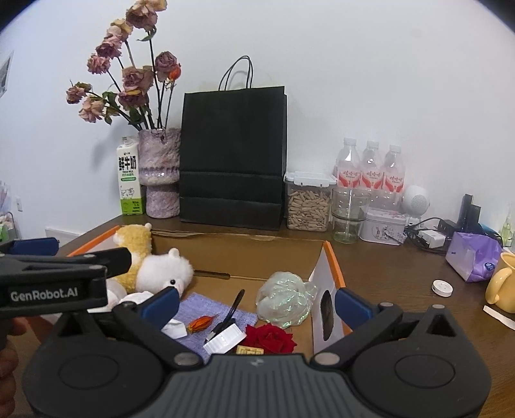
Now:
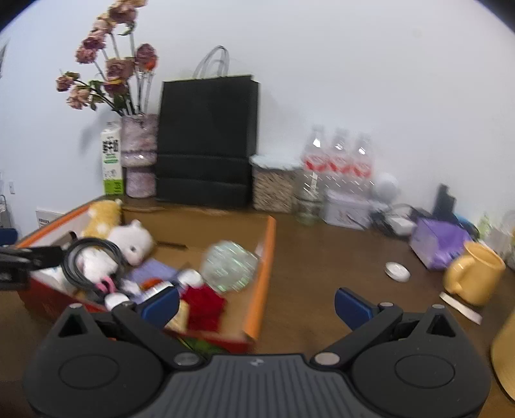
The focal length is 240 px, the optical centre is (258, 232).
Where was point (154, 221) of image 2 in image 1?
[191, 248]
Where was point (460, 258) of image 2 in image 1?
[498, 269]
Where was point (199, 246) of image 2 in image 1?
[246, 275]
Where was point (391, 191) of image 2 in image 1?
[423, 204]
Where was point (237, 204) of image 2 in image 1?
[270, 224]
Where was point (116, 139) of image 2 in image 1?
[133, 155]
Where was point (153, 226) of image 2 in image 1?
[190, 254]
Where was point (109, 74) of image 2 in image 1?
[126, 84]
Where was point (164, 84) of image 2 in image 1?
[186, 95]
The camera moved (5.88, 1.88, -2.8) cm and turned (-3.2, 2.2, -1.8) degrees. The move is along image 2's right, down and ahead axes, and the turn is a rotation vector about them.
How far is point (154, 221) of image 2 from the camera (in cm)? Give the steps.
In image 1: (191, 248)
Lens distortion: too large to triangulate
Depth ≈ 37.2 cm
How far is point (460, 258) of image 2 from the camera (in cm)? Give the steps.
In image 1: (498, 269)
Lens distortion: too large to triangulate
Depth ≈ 27.5 cm
